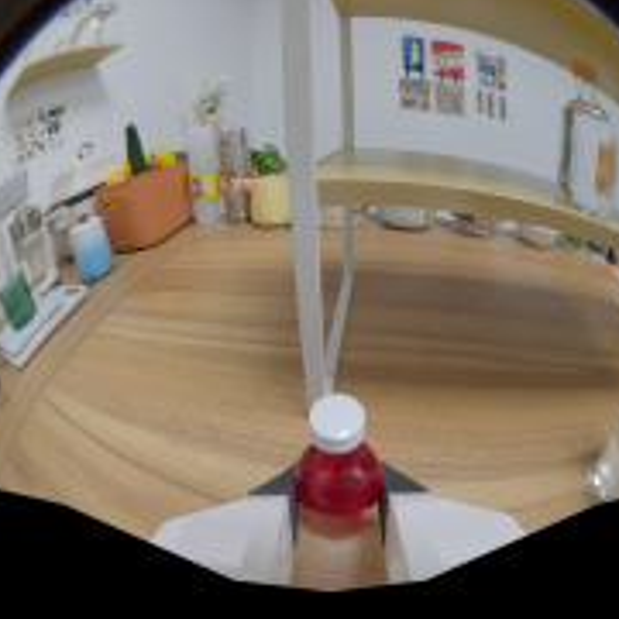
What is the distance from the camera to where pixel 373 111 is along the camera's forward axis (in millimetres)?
1504

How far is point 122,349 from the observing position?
28.1 centimetres

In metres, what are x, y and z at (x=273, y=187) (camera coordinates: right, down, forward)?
(-0.066, -0.215, 0.496)

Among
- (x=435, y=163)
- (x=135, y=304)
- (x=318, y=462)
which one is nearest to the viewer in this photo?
(x=318, y=462)

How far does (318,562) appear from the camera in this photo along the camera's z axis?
0.388 feet

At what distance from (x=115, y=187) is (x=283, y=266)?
0.37 meters

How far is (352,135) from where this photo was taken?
0.857ft

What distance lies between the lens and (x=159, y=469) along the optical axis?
0.17 metres

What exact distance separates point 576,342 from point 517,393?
13.8cm

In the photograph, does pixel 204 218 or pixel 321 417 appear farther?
pixel 204 218

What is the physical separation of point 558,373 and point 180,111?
141.8 centimetres

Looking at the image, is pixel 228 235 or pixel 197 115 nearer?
pixel 228 235

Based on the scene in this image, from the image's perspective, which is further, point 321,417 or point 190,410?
point 190,410

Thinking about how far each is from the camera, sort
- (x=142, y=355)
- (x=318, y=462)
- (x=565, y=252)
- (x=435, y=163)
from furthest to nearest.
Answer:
(x=565, y=252) → (x=142, y=355) → (x=435, y=163) → (x=318, y=462)

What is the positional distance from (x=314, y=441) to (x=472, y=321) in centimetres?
25.7

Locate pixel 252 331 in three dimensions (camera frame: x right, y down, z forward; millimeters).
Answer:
(-56, 22, 293)

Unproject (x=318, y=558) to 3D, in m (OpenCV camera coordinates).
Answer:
(0.002, 0.134, 0.120)

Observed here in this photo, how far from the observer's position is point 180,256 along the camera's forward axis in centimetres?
47.7

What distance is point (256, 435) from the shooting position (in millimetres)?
194

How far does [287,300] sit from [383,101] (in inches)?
68.43

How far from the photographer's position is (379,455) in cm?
17.5

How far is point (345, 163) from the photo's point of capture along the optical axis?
0.16 meters

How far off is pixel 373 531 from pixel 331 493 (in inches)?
2.71
